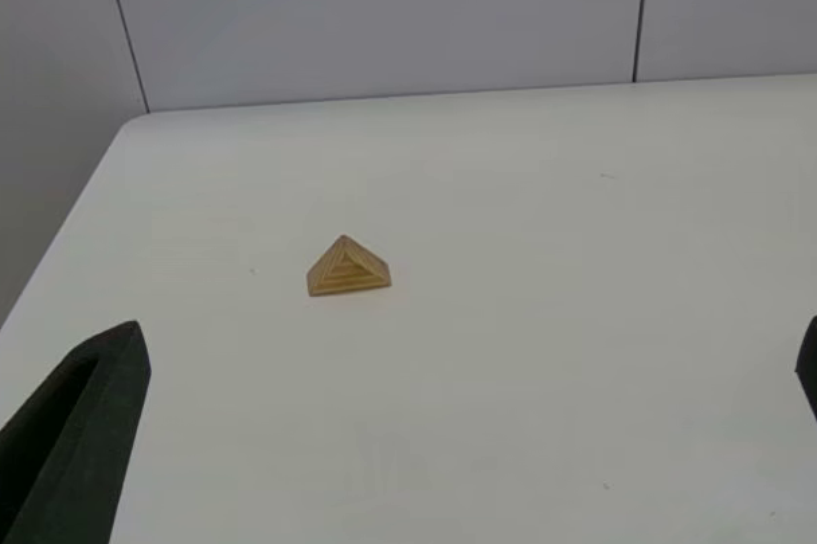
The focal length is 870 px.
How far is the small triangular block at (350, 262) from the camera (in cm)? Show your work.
True span ~ 4.0 cm
Opposite edges: (311, 268), (379, 259)
Span in pixels = sqrt((379 - 311)**2 + (268 - 259)**2) = 69 px
Depth = focal length * true span / span in pixels = 870 * 4.0 / 69 = 50.4 cm
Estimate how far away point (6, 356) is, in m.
0.475
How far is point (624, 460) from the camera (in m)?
0.392
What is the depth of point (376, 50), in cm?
68.7
